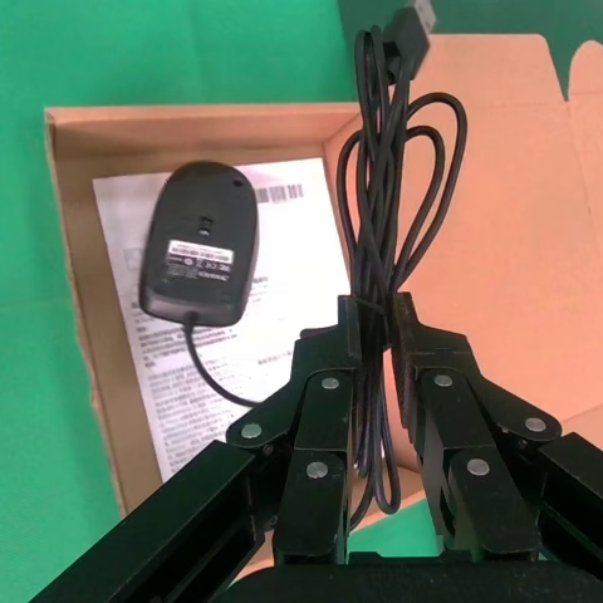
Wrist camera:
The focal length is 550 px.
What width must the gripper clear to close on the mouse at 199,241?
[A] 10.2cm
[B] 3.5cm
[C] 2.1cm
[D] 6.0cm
D
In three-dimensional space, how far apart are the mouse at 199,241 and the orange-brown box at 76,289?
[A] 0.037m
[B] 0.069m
B
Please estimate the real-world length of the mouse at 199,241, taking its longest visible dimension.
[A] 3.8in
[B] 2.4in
A
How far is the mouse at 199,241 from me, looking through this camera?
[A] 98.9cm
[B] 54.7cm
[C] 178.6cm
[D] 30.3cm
D
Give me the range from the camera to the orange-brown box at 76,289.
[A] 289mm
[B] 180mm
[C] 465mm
A
